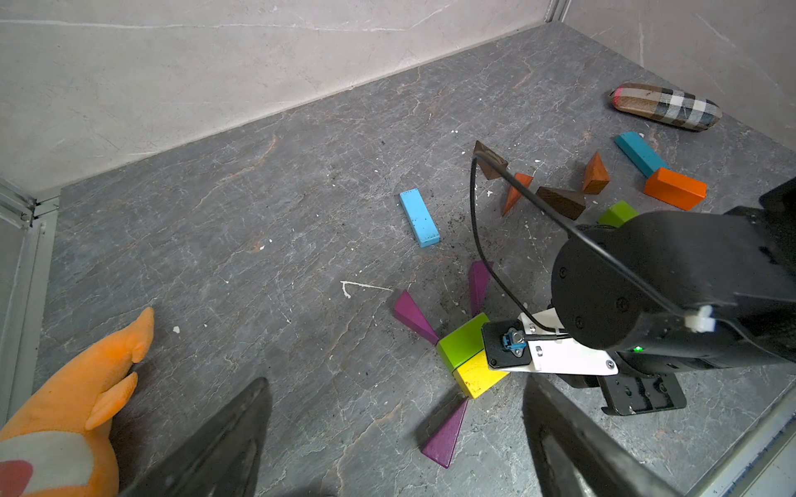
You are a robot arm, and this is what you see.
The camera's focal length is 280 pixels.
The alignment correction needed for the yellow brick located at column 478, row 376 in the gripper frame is 81mm to the right and 150mm down.
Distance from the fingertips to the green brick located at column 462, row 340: 214mm.
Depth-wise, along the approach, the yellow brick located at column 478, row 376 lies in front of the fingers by 124mm.
